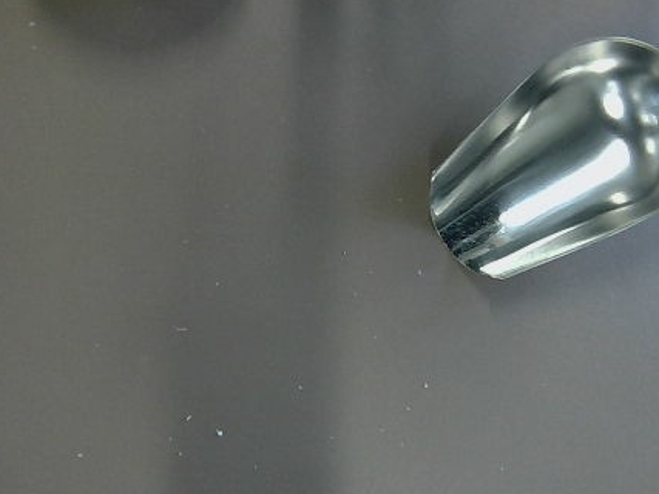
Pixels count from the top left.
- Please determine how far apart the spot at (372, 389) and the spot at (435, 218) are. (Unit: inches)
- Roughly 4.0 inches
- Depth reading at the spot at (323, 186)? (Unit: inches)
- Roughly 16.0 inches
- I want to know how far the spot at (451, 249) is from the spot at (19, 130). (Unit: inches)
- Roughly 10.2 inches
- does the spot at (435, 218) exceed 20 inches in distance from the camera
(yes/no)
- No
